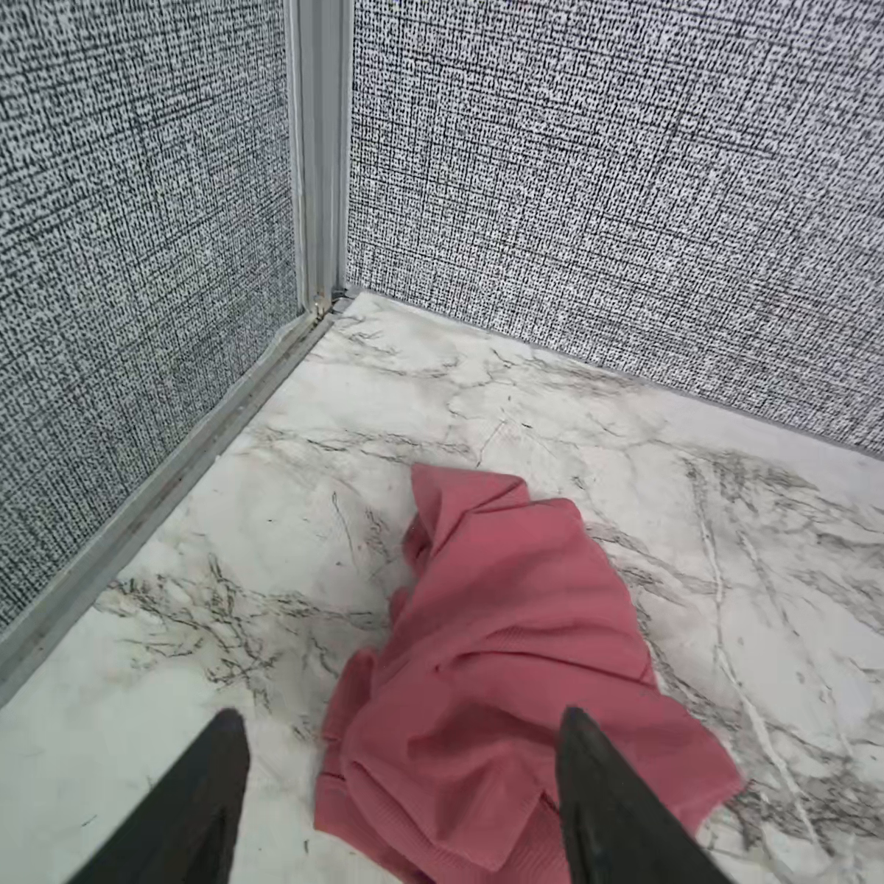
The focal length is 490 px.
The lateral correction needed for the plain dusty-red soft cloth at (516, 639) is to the right.
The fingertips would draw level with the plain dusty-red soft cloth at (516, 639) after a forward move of 10.0 centimetres.
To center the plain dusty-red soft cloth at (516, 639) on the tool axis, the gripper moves 5.5 centimetres to the right and 8.0 centimetres down.
